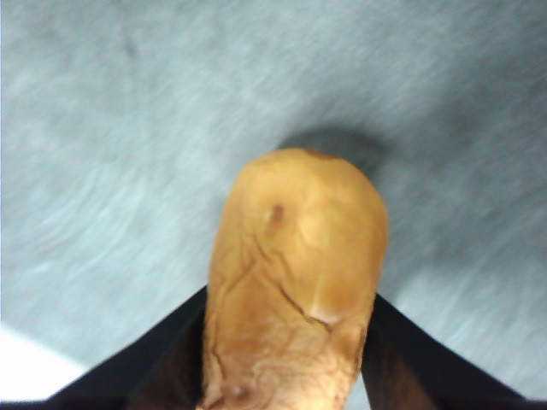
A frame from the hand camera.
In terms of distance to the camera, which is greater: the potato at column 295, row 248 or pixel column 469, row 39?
Pixel column 469, row 39

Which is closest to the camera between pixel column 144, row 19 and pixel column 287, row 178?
Pixel column 287, row 178

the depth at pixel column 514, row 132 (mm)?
116 mm

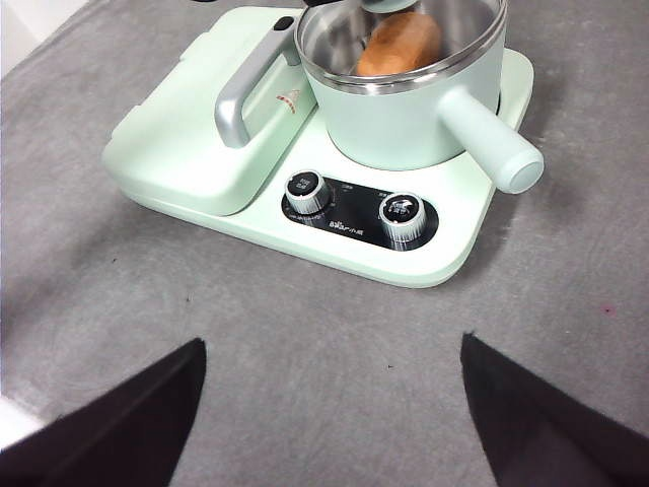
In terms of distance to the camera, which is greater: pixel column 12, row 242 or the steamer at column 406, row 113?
Pixel column 12, row 242

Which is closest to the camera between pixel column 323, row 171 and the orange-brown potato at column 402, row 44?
The orange-brown potato at column 402, row 44

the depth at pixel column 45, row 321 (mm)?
452 mm

